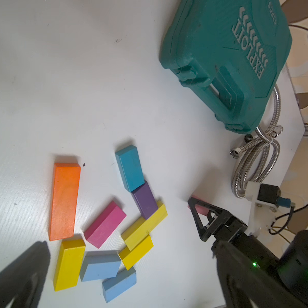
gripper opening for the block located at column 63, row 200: 3.0cm
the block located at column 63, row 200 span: 9.3cm
